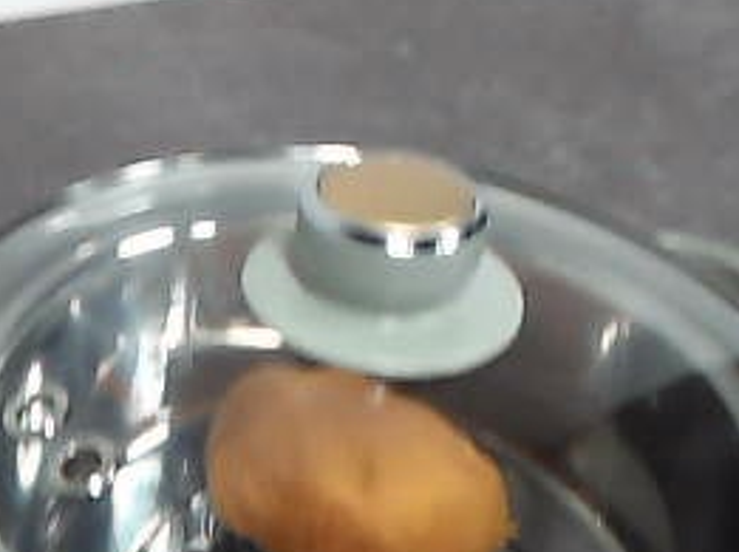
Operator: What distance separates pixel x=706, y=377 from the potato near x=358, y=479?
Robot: Approximately 0.105 metres.
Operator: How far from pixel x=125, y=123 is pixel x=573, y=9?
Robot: It comes to 0.338 metres.
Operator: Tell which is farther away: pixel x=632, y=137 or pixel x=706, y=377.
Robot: It's pixel x=632, y=137.
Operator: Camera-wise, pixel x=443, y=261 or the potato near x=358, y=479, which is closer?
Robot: It looks like pixel x=443, y=261 is nearer.
